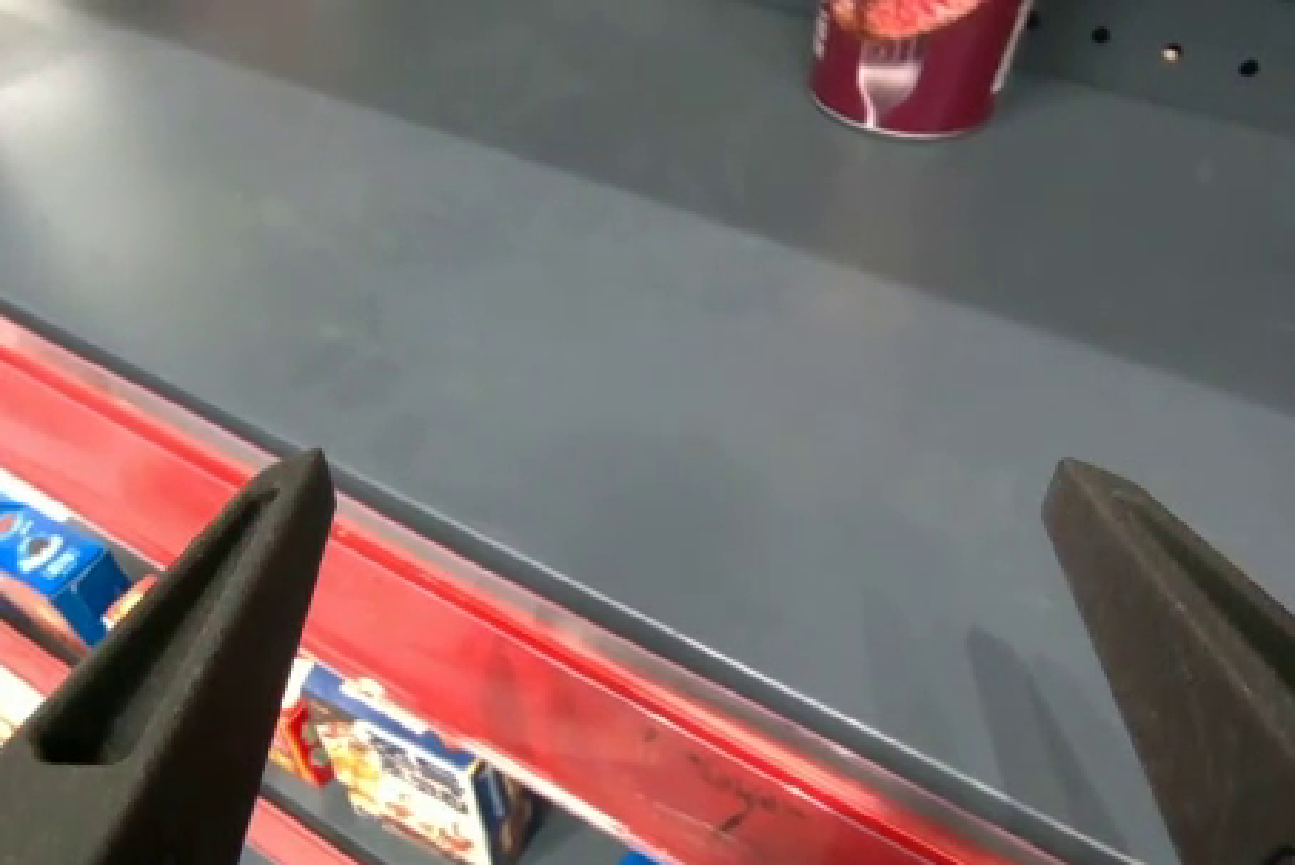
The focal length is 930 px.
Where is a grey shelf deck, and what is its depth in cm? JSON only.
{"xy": [705, 344], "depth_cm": 23.8}
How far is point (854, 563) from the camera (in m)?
0.190
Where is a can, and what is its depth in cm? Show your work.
Pixel: (908, 55)
Opposite edges: (814, 69), (1005, 69)
Size in pixels = 1005 - 814 = 191 px
True size ≈ 6.3 cm
Distance from the camera = focal length * true size / size in pixels = 930 * 6.3 / 191 = 30.7 cm
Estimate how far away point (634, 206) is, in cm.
28.0
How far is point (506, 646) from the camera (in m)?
0.185
